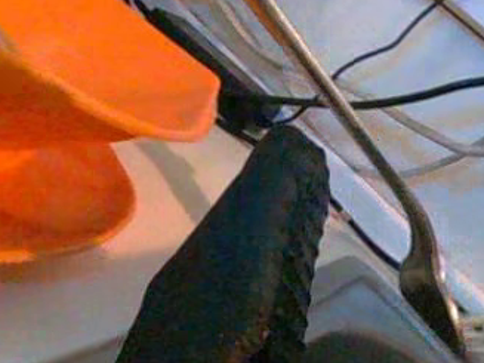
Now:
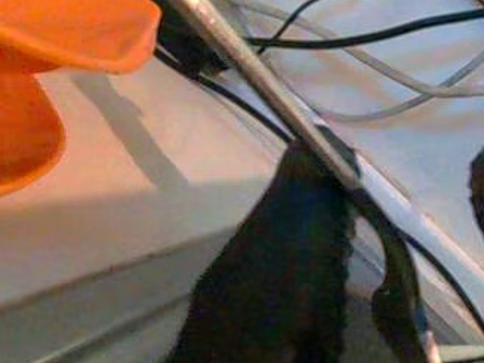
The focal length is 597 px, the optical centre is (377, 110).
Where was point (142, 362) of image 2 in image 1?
out of view
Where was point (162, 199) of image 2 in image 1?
hidden
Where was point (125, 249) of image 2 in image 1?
hidden
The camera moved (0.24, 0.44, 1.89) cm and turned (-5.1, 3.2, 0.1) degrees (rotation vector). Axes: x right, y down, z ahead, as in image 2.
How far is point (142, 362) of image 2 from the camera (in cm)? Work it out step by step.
Match in image 1: out of view, so can't triangulate
Estimated depth ≈ 18.4 cm
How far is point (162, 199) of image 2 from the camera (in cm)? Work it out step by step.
Match in image 1: hidden, so can't triangulate
Estimated depth ≈ 28.0 cm
